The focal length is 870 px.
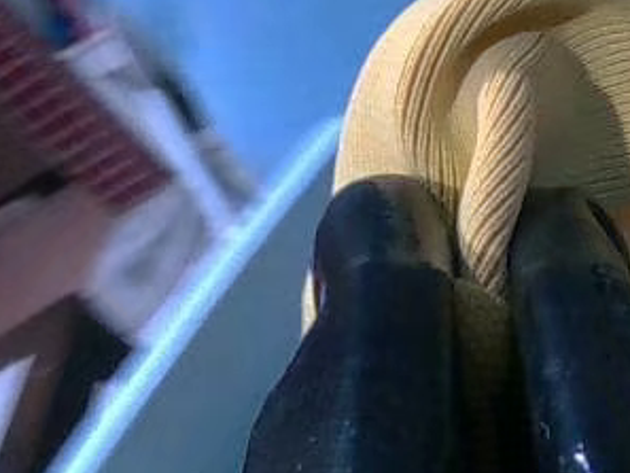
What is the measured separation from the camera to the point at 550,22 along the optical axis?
9.6 cm

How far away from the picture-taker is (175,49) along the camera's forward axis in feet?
2.79

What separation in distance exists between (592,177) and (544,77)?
0.045 ft

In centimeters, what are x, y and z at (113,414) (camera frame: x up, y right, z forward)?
(-8.4, -9.4, 42.3)

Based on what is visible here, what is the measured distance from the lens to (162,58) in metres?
0.88

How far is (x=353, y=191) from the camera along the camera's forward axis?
0.09m

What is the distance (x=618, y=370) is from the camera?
0.06 metres

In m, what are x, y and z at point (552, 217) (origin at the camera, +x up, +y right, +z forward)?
(0.002, 0.024, 0.083)

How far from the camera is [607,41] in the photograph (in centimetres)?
9.7

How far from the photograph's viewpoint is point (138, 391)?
425 mm

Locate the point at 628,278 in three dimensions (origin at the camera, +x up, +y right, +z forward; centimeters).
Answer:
(-0.4, 2.7, 7.2)

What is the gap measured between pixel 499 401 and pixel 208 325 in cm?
37.2

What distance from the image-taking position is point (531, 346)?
6.8cm

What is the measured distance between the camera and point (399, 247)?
2.95 inches

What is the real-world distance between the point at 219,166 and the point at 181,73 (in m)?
0.13
